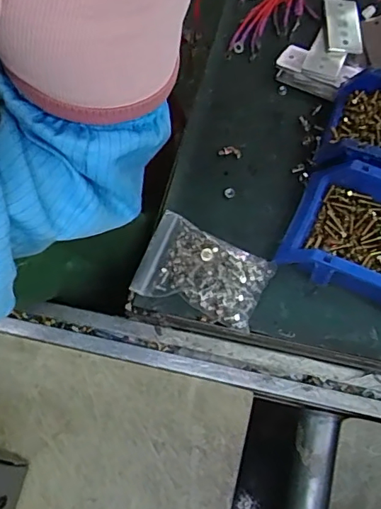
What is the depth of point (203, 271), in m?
0.488
